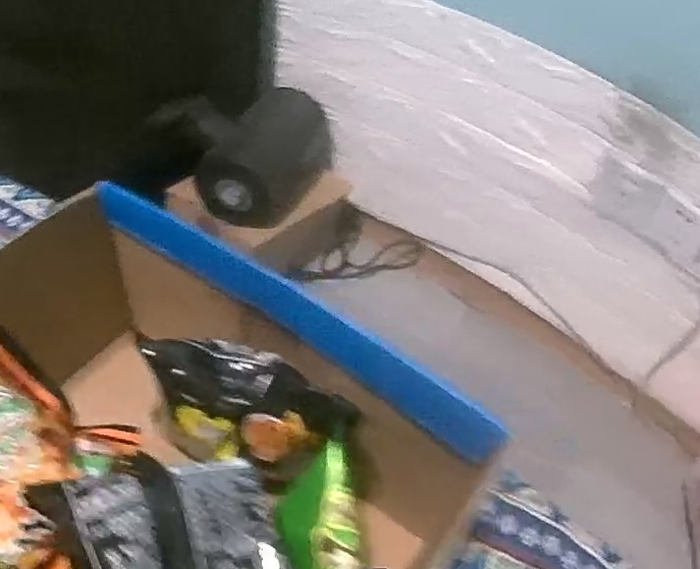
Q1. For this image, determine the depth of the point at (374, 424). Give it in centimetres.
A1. 25.7 centimeters.

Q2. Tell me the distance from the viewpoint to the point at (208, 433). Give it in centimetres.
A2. 24.6 centimeters.

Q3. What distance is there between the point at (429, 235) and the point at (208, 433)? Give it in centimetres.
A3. 75.2 centimeters.

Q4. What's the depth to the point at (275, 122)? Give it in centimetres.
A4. 84.3 centimeters.

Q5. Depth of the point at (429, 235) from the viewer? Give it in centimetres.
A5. 96.0 centimeters.

